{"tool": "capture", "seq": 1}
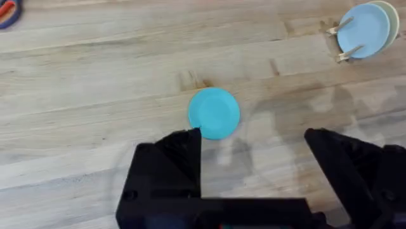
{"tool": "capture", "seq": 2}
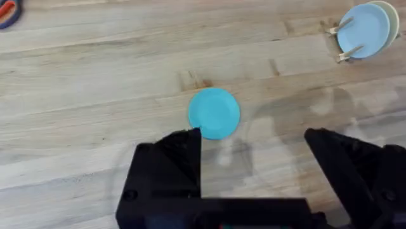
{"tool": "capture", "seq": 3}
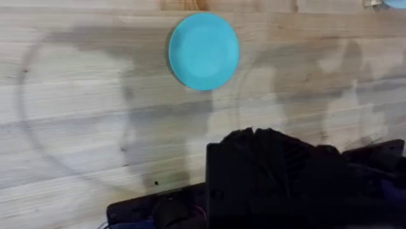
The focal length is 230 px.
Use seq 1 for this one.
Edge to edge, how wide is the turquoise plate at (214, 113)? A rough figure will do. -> ~116 mm
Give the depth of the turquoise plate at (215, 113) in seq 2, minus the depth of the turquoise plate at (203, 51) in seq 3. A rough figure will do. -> 156 mm
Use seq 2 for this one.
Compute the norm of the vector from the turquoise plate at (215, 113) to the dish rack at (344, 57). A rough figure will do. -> ~345 mm
